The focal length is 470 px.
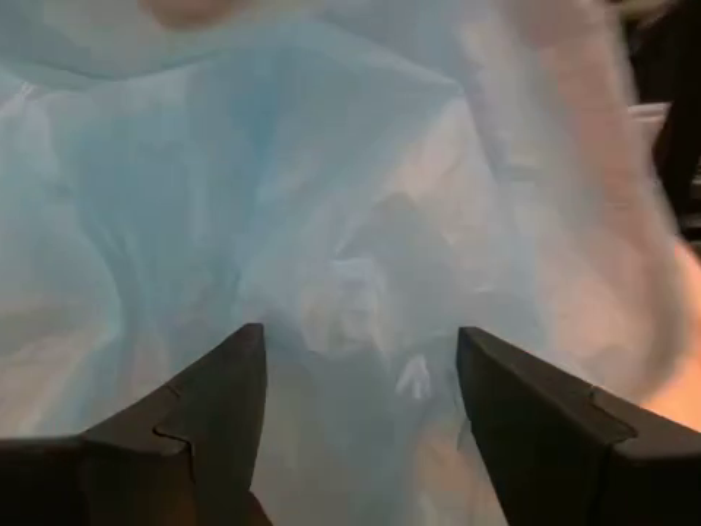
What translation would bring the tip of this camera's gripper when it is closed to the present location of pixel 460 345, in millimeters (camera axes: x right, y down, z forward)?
(19, -3, -7)

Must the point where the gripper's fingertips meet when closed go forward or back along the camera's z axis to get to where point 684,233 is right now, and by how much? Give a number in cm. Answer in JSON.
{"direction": "forward", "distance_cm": 43.1}

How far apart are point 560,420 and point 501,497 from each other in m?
0.027

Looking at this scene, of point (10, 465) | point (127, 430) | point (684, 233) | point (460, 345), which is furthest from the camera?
point (684, 233)

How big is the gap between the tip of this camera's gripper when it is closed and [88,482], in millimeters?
78

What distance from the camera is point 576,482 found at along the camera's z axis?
0.215ft

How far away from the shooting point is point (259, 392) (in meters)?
0.093

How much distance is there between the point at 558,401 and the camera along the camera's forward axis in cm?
7.1

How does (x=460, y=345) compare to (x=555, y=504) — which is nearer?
(x=555, y=504)

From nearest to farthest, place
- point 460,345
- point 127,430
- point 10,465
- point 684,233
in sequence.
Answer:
1. point 10,465
2. point 127,430
3. point 460,345
4. point 684,233

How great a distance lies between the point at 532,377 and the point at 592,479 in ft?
0.062

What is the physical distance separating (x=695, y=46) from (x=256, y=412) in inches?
21.79

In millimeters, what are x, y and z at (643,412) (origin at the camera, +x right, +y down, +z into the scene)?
(41, 21, 68)

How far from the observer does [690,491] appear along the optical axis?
0.049m

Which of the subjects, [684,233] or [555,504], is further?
[684,233]

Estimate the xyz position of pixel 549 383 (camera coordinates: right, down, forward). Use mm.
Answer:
(32, 19, 77)

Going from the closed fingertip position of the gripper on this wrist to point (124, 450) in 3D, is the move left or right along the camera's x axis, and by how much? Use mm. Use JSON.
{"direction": "left", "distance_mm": 26}

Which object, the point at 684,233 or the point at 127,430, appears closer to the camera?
the point at 127,430

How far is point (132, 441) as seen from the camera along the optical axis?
5.5cm

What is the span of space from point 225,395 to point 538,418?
0.158 feet

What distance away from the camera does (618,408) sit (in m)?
0.069

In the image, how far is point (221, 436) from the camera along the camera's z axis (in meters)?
0.069

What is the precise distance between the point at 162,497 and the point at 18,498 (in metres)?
0.019

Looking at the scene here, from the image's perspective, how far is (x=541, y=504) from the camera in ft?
0.242

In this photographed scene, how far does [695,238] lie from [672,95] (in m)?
0.160

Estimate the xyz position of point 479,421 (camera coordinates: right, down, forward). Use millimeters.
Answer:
(25, 31, 93)

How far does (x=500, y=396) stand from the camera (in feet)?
0.279
